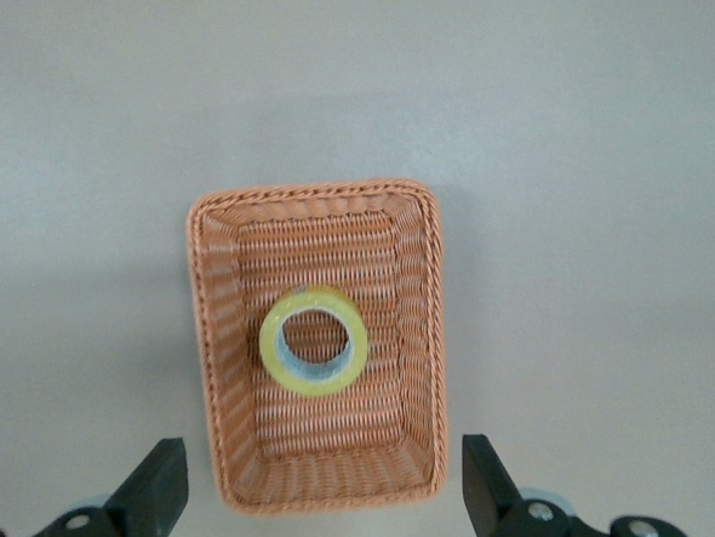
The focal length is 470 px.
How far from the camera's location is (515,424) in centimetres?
54.9

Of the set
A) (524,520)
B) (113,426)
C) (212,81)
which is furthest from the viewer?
(113,426)

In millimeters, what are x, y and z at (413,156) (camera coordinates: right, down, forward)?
(60, -119, 503)

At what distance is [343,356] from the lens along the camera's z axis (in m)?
0.505

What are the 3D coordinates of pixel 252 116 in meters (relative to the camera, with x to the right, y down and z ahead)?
(-0.110, -0.159, 0.492)

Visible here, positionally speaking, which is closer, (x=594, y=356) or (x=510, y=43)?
(x=510, y=43)

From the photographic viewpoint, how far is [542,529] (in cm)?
9.7

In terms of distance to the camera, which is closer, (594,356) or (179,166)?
(179,166)

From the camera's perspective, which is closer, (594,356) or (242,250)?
(242,250)

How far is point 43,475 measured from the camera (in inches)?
21.21

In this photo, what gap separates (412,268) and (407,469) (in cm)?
22.7

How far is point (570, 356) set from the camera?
53.9cm

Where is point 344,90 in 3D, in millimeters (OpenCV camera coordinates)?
(-13, -186, 491)

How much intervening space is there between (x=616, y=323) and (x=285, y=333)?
0.378 m

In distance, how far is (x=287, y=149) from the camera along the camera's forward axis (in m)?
0.498

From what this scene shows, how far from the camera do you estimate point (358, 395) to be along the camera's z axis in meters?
0.535

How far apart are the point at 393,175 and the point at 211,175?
0.636ft

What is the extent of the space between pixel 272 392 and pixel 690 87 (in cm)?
56.4

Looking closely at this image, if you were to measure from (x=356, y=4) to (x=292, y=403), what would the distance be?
0.434m

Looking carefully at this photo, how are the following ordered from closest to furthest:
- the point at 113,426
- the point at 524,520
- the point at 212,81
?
the point at 524,520 < the point at 212,81 < the point at 113,426

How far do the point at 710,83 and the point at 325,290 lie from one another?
467mm

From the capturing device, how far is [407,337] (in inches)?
20.05

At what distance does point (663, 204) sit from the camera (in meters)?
0.518
